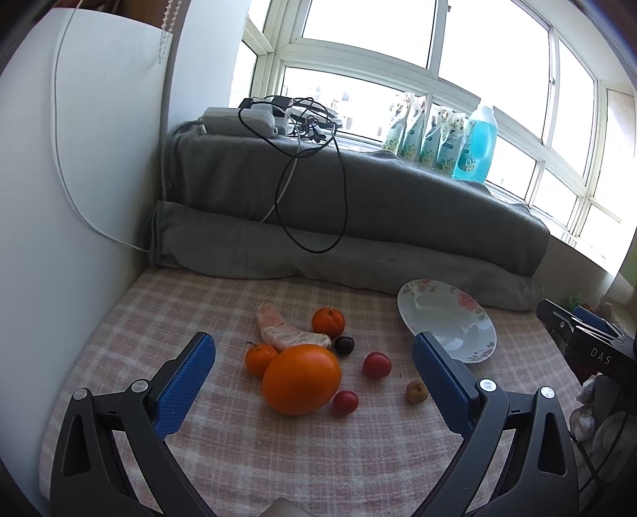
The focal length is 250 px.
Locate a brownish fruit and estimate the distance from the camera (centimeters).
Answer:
[417,391], 22.2 centimeters

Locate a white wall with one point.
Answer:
[79,159]

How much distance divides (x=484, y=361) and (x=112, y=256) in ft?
1.89

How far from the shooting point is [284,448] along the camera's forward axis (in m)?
0.17

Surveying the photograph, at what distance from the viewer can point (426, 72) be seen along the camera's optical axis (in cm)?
76.5

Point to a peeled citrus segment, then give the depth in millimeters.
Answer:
(284, 332), 269 millimeters

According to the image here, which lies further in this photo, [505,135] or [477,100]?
[505,135]

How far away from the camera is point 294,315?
32.2 centimetres

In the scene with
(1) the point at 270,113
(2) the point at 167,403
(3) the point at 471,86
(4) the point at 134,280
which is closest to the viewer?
(2) the point at 167,403

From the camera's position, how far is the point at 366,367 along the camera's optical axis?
0.833ft

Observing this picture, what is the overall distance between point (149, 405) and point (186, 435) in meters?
0.16

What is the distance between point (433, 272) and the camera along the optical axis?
15.44 inches

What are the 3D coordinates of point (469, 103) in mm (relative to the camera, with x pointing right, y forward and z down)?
(757, 813, -781)

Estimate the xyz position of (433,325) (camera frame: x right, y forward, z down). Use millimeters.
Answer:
(187, 341, 96)

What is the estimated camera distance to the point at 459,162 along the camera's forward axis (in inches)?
26.14

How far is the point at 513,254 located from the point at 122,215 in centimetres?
72.5

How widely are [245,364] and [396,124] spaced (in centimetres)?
74.6

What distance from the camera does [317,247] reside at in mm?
360

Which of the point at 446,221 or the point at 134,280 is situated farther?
the point at 446,221

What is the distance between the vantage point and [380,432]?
19.7 cm

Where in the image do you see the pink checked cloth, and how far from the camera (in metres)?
[239,445], 0.167 metres

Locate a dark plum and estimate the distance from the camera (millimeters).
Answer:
(344, 345), 278 millimeters
